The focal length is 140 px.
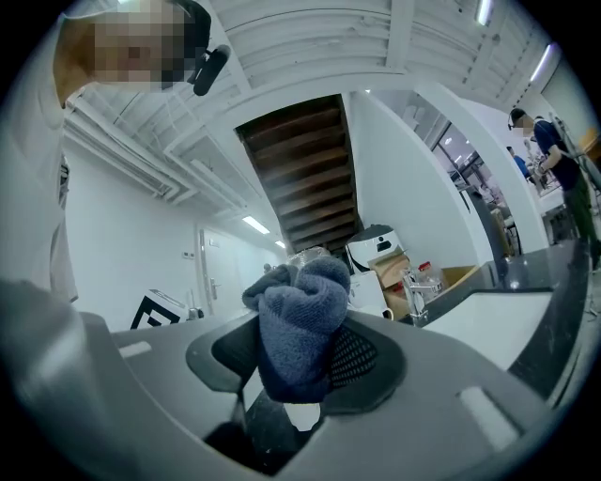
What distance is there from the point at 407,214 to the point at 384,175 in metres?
0.48

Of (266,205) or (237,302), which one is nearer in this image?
(237,302)

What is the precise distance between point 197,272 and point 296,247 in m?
1.65

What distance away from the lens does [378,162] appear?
51.08 inches

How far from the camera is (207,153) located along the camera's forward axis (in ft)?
4.90

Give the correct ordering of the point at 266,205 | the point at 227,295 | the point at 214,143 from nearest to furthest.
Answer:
the point at 214,143
the point at 227,295
the point at 266,205

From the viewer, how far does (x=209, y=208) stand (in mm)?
2395

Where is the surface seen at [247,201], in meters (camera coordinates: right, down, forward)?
(-0.992, -0.699, 2.666)

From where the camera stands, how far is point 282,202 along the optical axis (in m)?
2.03

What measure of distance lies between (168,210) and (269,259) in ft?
10.86

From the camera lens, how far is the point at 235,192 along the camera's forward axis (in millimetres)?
2065

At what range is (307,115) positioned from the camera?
1.30m

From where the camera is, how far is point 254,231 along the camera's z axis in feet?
13.08

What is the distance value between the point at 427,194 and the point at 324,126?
1.37 m

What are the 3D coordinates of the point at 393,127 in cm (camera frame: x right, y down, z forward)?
(81.0, -92.5, 88.1)

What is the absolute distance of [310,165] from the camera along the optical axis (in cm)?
168.4

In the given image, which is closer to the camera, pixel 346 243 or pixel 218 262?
pixel 346 243

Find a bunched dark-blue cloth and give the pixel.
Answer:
(300, 324)
